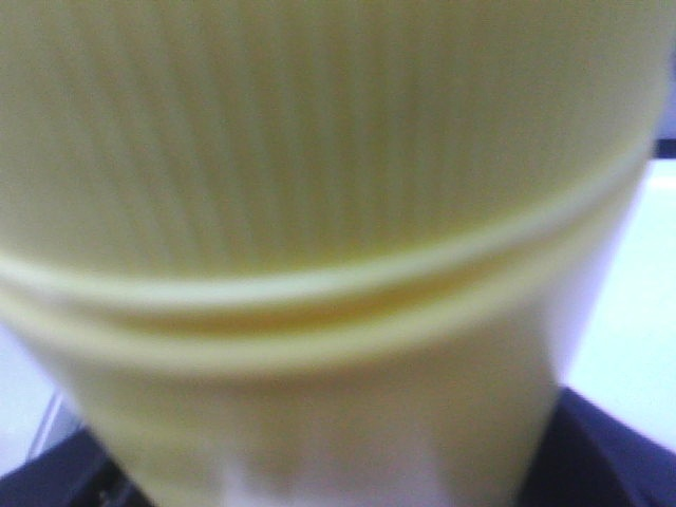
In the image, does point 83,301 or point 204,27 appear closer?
point 204,27

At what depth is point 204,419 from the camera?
0.13 m

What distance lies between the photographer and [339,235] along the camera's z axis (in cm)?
14.8

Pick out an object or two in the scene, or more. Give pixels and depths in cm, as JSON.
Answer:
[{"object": "bottle", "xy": [318, 158], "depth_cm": 13.0}]

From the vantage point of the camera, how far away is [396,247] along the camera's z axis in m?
0.15

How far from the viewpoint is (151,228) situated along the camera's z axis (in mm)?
148

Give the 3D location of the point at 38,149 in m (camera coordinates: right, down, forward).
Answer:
(-0.075, -0.023, 0.133)

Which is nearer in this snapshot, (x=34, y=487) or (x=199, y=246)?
(x=34, y=487)

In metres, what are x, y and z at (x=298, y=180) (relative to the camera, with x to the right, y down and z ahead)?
(-0.009, -0.016, 0.134)

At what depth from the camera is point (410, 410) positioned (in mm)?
84

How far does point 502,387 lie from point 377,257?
0.05m

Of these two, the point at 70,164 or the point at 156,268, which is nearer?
the point at 70,164

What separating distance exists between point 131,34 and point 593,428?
0.376 ft

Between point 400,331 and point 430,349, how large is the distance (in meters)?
0.01

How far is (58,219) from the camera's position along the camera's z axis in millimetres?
152

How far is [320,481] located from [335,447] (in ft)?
0.04

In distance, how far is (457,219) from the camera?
0.516 ft

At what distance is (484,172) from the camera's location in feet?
0.48
